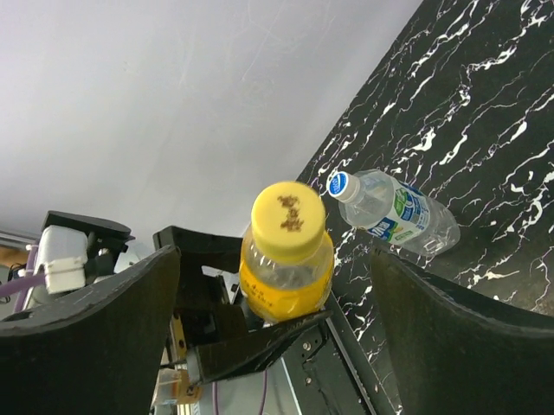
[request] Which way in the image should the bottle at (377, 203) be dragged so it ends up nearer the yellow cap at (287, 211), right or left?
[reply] left
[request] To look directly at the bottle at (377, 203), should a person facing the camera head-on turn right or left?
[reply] left
